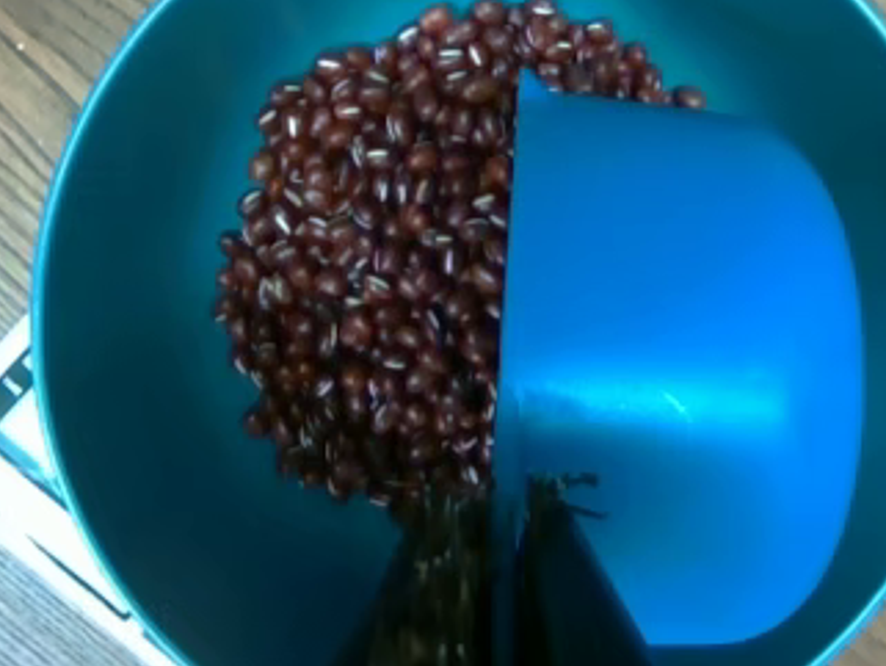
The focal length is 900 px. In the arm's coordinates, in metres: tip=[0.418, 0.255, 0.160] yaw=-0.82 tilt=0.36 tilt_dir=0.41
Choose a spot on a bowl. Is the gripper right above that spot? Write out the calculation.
Bowl: at (244, 562)
Spot straight below the gripper: (460, 328)
Error right in the picture: about -0.044 m
Error up in the picture: about -0.045 m
Picture right, in the arm's axes = (cos(yaw), sin(yaw)) = (cos(-0.82), sin(-0.82)) = (0.682, -0.731)
Picture up, in the arm's axes = (-sin(yaw), cos(yaw)) = (0.731, 0.682)
Move = error right * picture right + error up * picture up = -0.044 * (0.682, -0.731) + (-0.045) * (0.731, 0.682) = (-0.063, 0.001) m
Goal = tip + move = (0.418, 0.255) + (-0.063, 0.001) = (0.355, 0.256) m
Distance to move = sqrt((-0.063)^2 + 0.001^2) = 0.063 m
Lined up (within 0.02 m)? 0.063 >= 0.02, so no
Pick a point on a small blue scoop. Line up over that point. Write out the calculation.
Small blue scoop: at (680, 327)
Spot straight below the gripper: (460, 328)
Error right in the picture: about 0.020 m
Error up in the picture: about 0.021 m
Picture right, in the arm's axes = (cos(yaw), sin(yaw)) = (cos(-0.82), sin(-0.82)) = (0.682, -0.731)
Picture up, in the arm's axes = (-sin(yaw), cos(yaw)) = (0.731, 0.682)
Move = error right * picture right + error up * picture up = 0.020 * (0.682, -0.731) + 0.021 * (0.731, 0.682) = (0.029, 0.000) m
Goal = tip + move = (0.418, 0.255) + (0.029, 0.000) = (0.447, 0.255) m
Distance to move = sqrt(0.029^2 + 0.000^2) = 0.029 m
Already lined up (within 0.02 m)? 0.029 >= 0.02, so no
